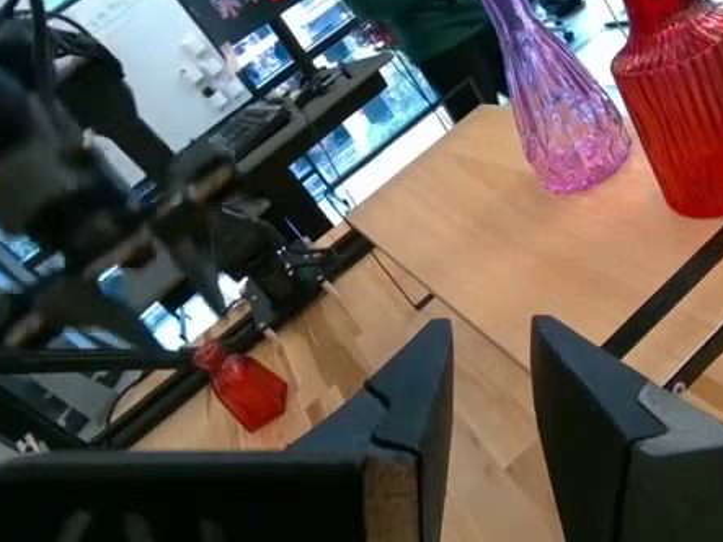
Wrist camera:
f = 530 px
<question>A list sorted from nearest to farthest from the camera puts the red vase seen at [686, 75] before the pink vase seen at [567, 116]. Is that order correct or wrong?</question>
<answer>correct</answer>
<question>If the pink vase seen at [567, 116] and the red vase seen at [686, 75] swapped places, would the pink vase seen at [567, 116] end up farther from the camera than it is now?</question>
<answer>no</answer>
<question>To push the red vase seen at [686, 75] off the nearer of the photo's left and right edges, which side of it do I poke, left or right?</question>
<answer>left</answer>
<question>Which way would a fan aimed from the pink vase seen at [567, 116] at the red vase seen at [686, 75] push the air, right or left as seen by the camera?</question>
<answer>right</answer>
